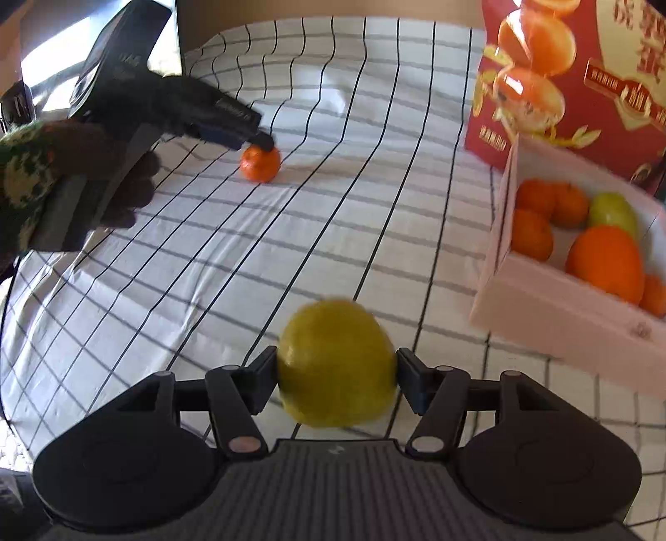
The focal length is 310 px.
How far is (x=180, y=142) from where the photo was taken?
36.0 cm

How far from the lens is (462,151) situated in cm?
35.0

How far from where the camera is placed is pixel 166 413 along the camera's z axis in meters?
0.062

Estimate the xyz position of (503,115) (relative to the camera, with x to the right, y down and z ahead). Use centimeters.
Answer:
(18.5, -18.1, 27.1)

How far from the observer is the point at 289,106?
36.1 centimetres

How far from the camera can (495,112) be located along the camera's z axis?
0.279m

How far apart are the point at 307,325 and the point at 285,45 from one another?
455mm

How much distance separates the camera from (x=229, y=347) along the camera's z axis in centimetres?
19.1

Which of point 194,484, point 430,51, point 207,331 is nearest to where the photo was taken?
point 194,484

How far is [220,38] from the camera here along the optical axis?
368 millimetres

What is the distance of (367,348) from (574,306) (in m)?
0.122

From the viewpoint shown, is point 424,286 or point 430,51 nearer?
point 424,286

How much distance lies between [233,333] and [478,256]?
195mm

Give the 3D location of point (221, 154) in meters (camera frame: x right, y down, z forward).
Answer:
(-0.153, -0.168, 0.371)

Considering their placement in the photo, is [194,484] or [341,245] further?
[341,245]

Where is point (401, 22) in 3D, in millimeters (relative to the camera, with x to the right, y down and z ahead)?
(84, -334, 294)

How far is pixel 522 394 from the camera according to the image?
0.072 meters

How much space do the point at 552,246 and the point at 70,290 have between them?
439 millimetres

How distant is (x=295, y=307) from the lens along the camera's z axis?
210 mm

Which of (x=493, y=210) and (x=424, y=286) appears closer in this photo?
(x=424, y=286)

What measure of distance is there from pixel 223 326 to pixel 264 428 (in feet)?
0.254

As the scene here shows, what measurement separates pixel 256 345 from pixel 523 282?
0.164 m

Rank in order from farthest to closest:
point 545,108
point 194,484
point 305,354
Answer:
point 545,108
point 305,354
point 194,484
